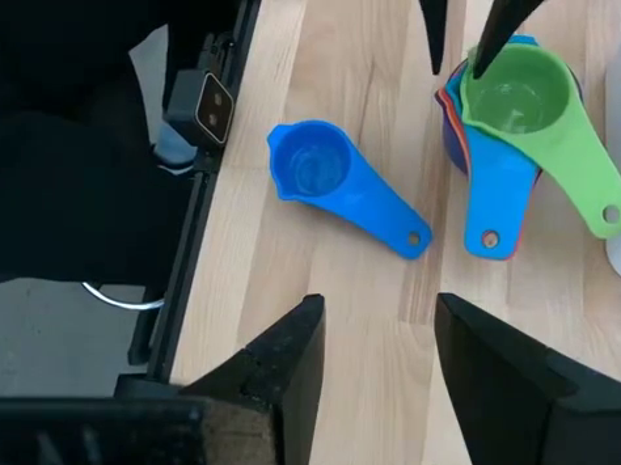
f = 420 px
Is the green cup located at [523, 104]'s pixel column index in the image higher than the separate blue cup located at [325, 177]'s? yes
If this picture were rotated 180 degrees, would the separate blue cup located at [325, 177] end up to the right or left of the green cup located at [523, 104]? right
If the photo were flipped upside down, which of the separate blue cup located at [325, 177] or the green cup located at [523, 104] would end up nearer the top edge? the separate blue cup
